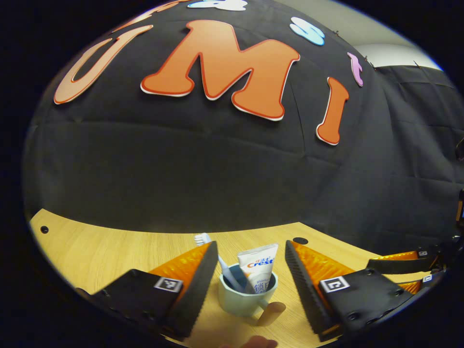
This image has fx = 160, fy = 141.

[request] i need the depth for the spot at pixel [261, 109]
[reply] 38.9 cm
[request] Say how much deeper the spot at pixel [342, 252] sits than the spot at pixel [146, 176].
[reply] 5.7 cm
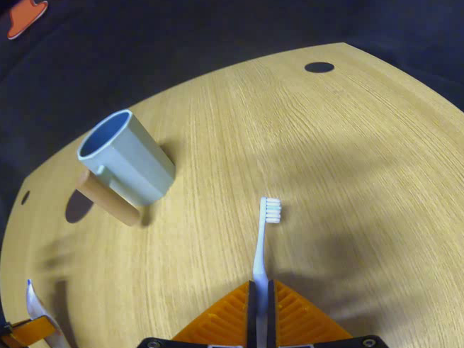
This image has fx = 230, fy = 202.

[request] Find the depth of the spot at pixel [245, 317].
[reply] 9.4 cm
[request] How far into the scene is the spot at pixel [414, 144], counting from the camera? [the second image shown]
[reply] 18.3 cm
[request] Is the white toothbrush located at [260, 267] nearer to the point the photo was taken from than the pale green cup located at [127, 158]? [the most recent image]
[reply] Yes
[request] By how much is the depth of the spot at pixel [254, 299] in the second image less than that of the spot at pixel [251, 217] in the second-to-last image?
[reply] 39.9 cm
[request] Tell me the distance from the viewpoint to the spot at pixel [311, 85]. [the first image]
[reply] 41.6 cm
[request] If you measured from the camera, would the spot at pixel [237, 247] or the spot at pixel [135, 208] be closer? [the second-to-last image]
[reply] The spot at pixel [135, 208]
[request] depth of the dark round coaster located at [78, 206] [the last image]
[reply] 31.3 cm
